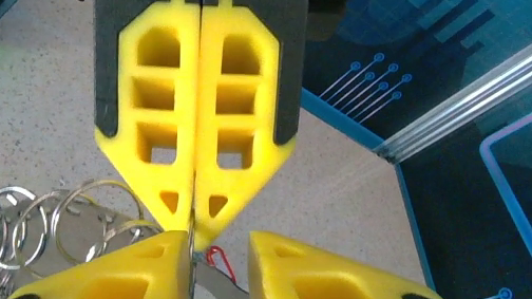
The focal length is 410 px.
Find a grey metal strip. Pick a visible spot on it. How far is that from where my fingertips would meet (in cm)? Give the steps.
Where the fingertips would meet: pixel (218, 250), depth ≈ 9.3 cm
Grey metal strip: pixel (526, 67), depth ≈ 69.3 cm
Ahead = object depth - fingertip depth = 69.3 - 9.3 = 60.0 cm
Right of the fingertips ≈ 53.0 cm
Down from the fingertips ≈ -8.6 cm
Total distance = sqrt(ahead^2 + right^2 + down^2) = sqrt(60.0^2 + 53.0^2 + (-8.6)^2) = 80.5 cm
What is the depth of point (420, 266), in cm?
65.3
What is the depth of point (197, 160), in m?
0.10
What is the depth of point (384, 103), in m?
0.81
